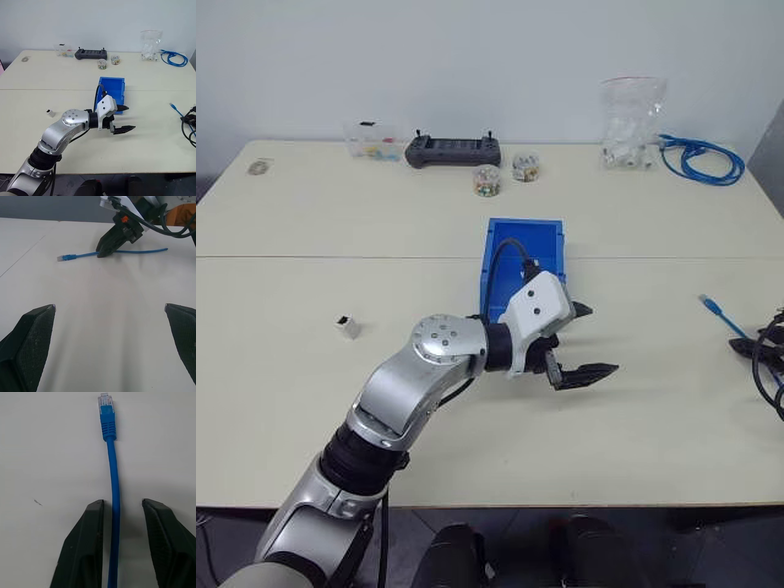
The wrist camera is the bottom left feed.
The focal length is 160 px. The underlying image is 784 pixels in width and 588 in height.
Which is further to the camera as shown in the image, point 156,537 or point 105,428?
point 105,428

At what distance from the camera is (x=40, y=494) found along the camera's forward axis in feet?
0.382

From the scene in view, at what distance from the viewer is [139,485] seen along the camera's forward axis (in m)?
0.106

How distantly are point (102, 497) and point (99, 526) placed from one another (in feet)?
0.122

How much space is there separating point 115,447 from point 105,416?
21 mm

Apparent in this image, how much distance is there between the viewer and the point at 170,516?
0.070 meters

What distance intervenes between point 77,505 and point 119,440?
0.054m

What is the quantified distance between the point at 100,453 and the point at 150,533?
6.3 centimetres

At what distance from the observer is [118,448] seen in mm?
112

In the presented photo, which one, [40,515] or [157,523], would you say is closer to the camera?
[157,523]

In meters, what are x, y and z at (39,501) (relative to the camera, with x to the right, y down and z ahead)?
(-0.041, 0.008, 0.115)

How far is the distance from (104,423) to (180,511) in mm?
76

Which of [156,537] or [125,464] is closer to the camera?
[156,537]

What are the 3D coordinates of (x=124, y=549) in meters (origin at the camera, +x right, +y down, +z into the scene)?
(0.015, 0.035, 0.094)

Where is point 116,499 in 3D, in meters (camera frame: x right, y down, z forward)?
(0.011, 0.006, 0.096)

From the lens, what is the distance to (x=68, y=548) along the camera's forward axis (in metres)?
0.064

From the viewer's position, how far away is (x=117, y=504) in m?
0.095

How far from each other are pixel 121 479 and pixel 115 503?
20 mm

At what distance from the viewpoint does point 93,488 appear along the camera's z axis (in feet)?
0.358

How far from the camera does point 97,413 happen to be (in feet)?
0.397

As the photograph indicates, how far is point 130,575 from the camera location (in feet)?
0.293
